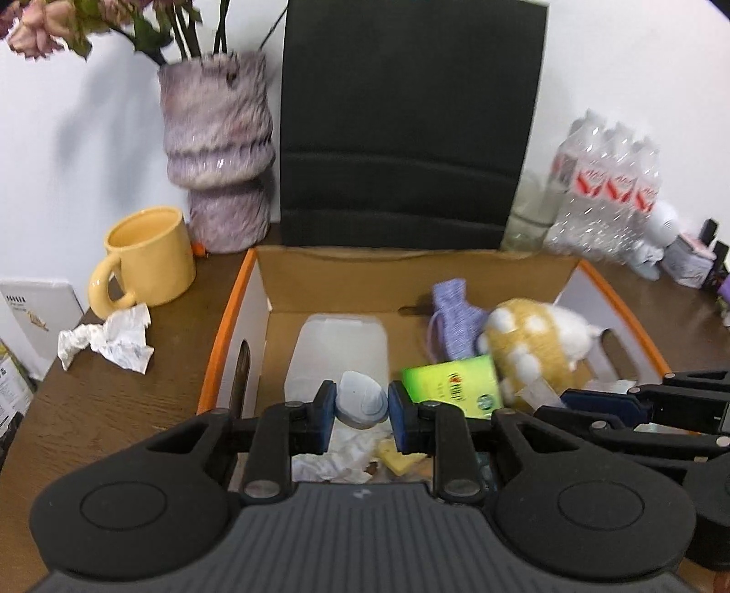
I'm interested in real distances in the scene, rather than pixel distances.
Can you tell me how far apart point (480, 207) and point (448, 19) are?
207mm

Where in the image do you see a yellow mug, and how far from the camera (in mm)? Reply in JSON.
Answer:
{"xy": [148, 256], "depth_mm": 284}

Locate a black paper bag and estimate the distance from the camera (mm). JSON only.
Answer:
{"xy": [406, 123], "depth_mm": 298}

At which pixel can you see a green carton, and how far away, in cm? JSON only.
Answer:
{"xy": [451, 384], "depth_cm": 22.4}

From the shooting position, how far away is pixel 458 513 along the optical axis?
0.169 ft

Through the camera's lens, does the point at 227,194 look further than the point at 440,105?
Yes

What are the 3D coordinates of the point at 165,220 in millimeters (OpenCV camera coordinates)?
(-227, -98, 335)

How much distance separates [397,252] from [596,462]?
0.249m

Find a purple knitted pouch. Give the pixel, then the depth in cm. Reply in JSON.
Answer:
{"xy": [454, 322], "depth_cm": 27.1}

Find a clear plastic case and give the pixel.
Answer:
[340,351]

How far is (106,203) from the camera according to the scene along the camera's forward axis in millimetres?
456

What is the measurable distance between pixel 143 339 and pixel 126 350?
0.067 ft

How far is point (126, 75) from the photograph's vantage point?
12.71 inches

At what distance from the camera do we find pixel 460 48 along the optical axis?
24.5 centimetres

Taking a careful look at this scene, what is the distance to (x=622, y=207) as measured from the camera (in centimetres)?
39.1

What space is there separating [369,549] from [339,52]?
0.346 m

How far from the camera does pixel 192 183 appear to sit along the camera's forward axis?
32.0 centimetres

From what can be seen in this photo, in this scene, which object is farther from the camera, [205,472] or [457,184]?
[457,184]

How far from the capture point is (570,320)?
0.264 m

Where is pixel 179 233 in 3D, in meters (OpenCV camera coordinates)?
(-0.190, -0.075, 0.310)

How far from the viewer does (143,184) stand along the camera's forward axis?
17.38 inches

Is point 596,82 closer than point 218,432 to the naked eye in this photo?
No

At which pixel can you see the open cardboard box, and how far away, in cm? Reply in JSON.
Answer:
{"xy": [456, 269], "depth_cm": 30.2}
